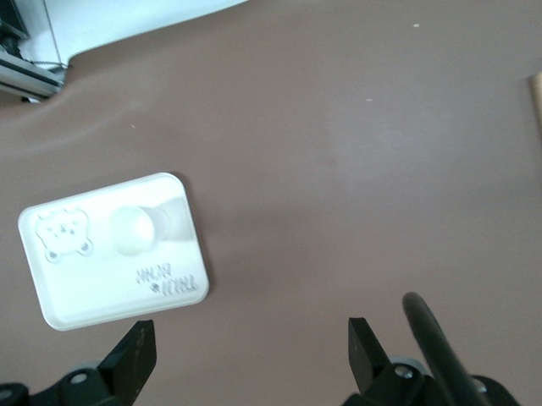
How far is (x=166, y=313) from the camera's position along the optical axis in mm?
558

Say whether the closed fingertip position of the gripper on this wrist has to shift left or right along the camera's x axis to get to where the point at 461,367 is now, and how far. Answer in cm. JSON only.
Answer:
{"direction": "right", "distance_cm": 6.7}

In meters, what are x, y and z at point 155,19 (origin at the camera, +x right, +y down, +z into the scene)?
(-0.192, -0.302, 0.531)

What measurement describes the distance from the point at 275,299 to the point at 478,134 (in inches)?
15.87

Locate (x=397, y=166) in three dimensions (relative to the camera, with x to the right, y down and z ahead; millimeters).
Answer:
(191, -59, 501)

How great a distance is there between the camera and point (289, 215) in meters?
0.52

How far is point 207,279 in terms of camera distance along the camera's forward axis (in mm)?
543

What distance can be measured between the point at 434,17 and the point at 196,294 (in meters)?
0.57

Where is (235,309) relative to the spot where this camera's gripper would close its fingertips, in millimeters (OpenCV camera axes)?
(-51, 116, 380)

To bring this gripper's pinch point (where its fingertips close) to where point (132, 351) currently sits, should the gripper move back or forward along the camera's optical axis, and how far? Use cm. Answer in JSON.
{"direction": "back", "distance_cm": 3.9}

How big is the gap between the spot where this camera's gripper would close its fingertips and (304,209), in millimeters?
366

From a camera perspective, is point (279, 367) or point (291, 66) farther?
point (279, 367)

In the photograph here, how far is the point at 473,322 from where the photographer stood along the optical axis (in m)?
0.50

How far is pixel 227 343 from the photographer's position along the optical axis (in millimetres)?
549

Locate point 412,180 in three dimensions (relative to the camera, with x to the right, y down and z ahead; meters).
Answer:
(0.212, -0.036, 0.500)

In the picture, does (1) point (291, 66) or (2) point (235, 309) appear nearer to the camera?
(1) point (291, 66)

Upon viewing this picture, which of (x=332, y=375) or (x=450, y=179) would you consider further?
(x=332, y=375)

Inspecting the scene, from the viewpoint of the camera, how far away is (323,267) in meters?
0.52

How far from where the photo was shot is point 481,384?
0.09 m

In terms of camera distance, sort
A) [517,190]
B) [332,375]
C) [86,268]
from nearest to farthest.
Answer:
[517,190]
[332,375]
[86,268]

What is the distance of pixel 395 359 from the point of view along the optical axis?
1.694 feet

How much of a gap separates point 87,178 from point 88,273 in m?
0.17

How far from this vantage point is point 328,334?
1.733ft

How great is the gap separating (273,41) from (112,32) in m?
0.27

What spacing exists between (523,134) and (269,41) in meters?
0.40

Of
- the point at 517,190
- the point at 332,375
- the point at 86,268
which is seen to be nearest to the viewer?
the point at 517,190

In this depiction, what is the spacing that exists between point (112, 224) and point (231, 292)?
0.767 feet
